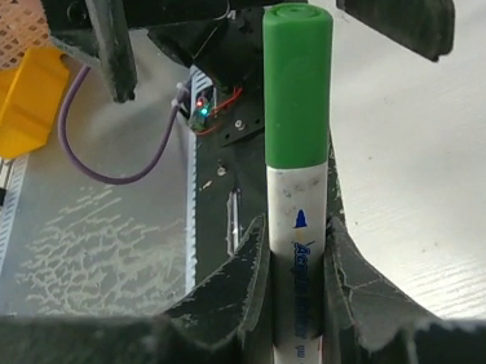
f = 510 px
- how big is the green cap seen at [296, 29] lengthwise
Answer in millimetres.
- About 31 mm
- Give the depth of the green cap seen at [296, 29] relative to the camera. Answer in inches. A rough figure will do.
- About 3 in
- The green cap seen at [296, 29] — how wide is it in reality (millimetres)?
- About 11 mm
